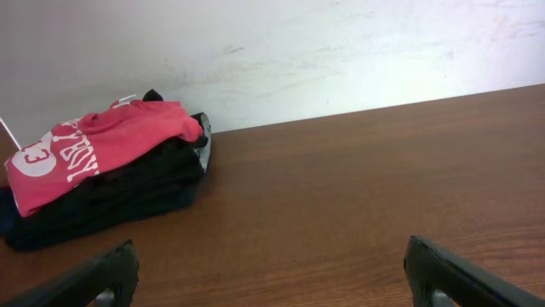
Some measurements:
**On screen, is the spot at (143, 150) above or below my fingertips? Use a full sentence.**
The spot at (143, 150) appears above the fingertips in the photo.

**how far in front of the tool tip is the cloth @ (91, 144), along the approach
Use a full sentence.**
Along where the gripper points, the separation between its tips and the cloth @ (91, 144) is 0.274 m.

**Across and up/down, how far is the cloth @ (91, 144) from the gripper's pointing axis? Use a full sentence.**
To line the gripper up with the cloth @ (91, 144) in its own frame, it should move 0.251 m left and 0.083 m down.

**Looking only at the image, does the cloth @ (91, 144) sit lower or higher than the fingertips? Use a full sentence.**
The cloth @ (91, 144) is higher in the image.

